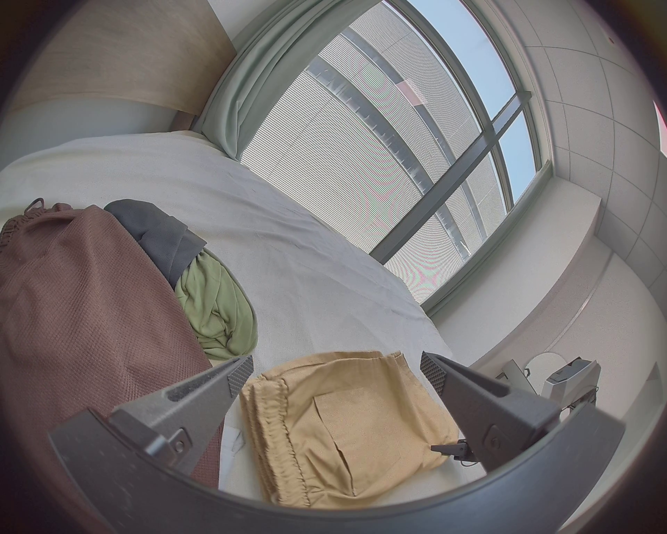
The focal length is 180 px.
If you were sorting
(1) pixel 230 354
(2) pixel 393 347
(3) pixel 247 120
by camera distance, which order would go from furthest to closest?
1. (3) pixel 247 120
2. (2) pixel 393 347
3. (1) pixel 230 354

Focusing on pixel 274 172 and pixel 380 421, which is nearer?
pixel 380 421

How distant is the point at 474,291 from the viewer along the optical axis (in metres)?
1.721

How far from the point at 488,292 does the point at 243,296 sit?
2.297m

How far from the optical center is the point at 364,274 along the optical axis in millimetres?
884

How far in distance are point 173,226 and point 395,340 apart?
2.016 ft

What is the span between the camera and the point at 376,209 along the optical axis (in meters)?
1.365

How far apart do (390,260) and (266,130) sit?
1362 millimetres

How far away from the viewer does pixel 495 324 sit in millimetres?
1435

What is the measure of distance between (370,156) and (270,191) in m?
0.723

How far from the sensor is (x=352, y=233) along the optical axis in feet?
4.721

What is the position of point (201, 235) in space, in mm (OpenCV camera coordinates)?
(-234, -56, 273)

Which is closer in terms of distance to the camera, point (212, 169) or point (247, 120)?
point (212, 169)

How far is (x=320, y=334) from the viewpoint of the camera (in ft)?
1.073

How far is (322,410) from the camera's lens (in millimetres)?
184

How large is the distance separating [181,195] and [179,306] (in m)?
0.291

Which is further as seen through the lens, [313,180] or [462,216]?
[462,216]

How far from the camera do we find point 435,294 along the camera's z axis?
6.257ft

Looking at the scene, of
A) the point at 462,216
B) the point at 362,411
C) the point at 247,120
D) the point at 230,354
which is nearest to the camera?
the point at 230,354

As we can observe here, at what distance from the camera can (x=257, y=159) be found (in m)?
0.919

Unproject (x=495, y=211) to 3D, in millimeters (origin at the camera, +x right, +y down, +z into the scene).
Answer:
(1812, -623, 1540)

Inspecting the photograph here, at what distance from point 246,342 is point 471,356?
7.295ft

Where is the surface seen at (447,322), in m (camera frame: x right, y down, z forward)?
(1.327, 0.640, 1.836)
